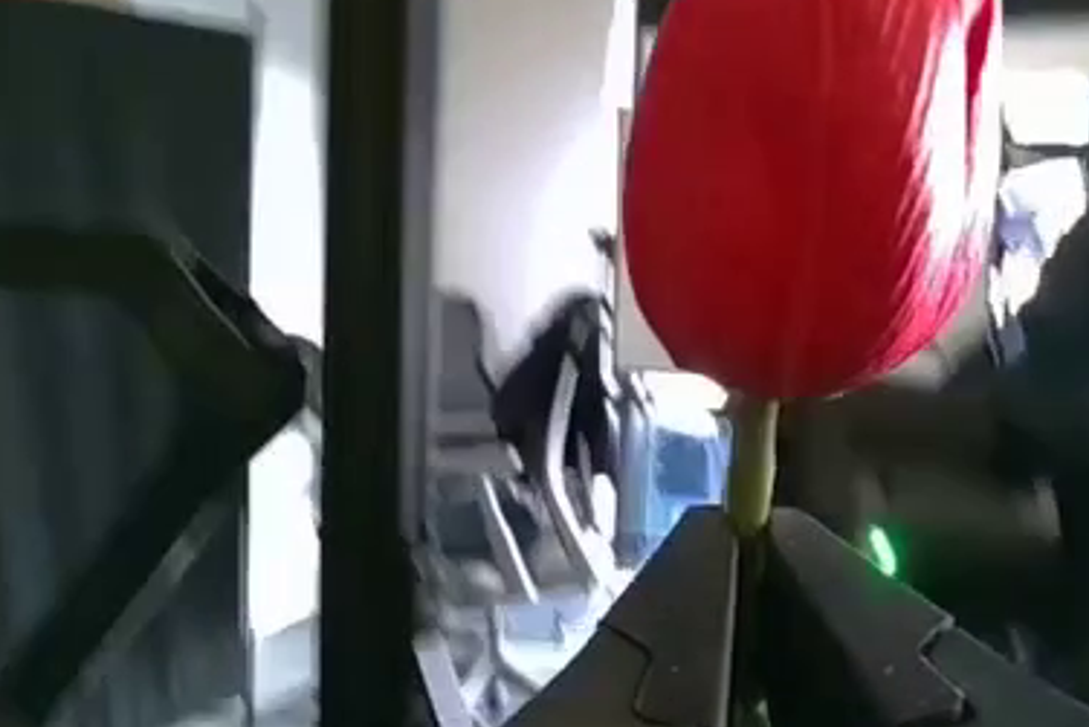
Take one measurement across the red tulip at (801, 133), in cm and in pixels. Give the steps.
Actual span ≈ 3.7 cm
Opposite edges: (633, 125), (995, 144)
Span in pixels = sqrt((995 - 633)^2 + (144 - 125)^2) = 362 px
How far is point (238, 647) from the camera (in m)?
2.428
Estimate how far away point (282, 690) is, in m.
2.612
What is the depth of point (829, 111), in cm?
8.6
